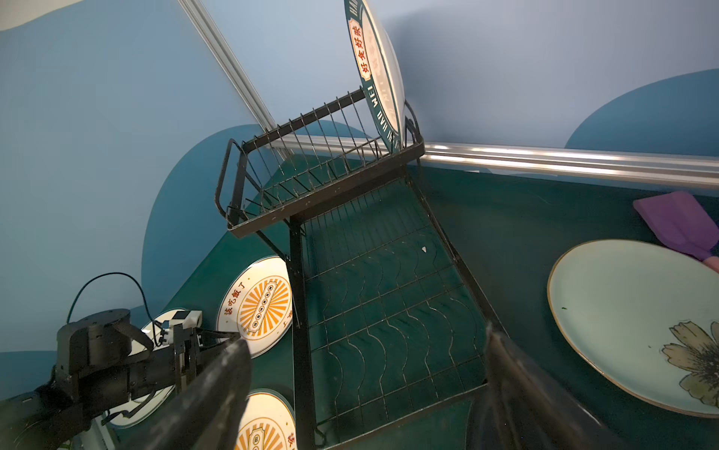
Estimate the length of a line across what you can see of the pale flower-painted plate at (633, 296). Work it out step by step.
Actual size: about 19.3 cm
Edge pixels: (633, 240), (633, 394)
Apparent size = 394 - 240 = 154 px
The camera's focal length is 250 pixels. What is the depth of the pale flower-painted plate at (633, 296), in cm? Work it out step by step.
Distance from the camera = focal length * actual size / apparent size = 250 * 19.3 / 154 = 31.3 cm
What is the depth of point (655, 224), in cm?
36.8
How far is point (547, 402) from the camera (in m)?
0.064
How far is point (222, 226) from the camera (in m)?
0.742
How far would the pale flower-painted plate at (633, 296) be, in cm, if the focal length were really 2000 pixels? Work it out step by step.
Distance from the camera = focal length * actual size / apparent size = 2000 * 19.3 / 154 = 250.6 cm
